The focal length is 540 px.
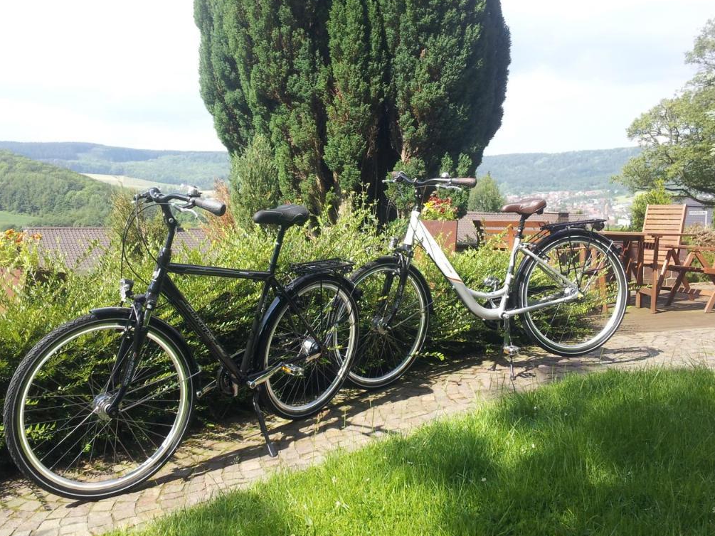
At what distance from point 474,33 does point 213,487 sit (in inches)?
358

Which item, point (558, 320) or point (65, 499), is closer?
point (65, 499)

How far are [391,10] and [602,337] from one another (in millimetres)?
7367

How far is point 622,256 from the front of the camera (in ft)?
21.9

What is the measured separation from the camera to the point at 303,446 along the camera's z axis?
2.85m

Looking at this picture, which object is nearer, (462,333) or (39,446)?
(39,446)

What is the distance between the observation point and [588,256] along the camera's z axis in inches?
167

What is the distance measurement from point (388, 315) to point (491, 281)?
88cm

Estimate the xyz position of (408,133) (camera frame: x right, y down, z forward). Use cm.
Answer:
(94, -249, 997)

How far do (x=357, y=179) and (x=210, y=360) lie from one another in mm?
7255

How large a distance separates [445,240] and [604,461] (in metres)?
3.46

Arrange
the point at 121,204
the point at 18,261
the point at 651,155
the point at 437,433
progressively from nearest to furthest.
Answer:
the point at 437,433 < the point at 18,261 < the point at 121,204 < the point at 651,155

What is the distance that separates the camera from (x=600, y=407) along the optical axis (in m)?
2.82

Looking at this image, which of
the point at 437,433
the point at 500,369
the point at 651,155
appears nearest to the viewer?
the point at 437,433

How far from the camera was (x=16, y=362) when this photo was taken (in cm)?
258

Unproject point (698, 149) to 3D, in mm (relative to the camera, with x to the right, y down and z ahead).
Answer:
(22197, -7740, 36159)

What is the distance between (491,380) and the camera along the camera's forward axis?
3720 millimetres

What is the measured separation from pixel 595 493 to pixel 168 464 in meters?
1.99

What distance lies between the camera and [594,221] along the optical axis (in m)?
3.93

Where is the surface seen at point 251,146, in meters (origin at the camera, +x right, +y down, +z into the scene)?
(-2.14, -2.46, 10.73)

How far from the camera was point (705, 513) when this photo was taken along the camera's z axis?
1934 mm

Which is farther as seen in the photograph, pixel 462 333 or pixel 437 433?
pixel 462 333

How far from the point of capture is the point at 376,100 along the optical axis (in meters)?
9.96
